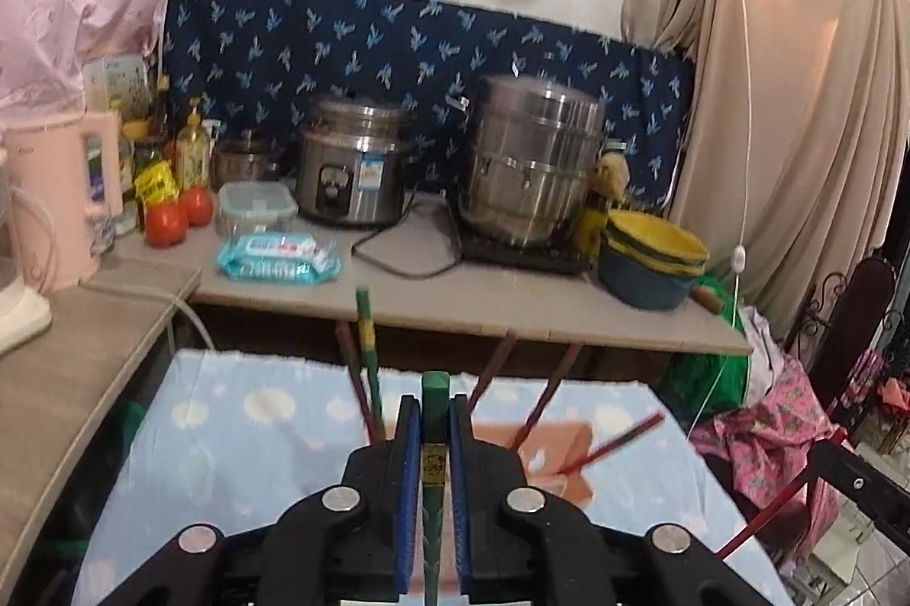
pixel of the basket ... (x=567, y=455)
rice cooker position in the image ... (x=353, y=172)
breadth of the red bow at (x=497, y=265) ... can't see any red bow
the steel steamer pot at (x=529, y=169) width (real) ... 9.9 inches
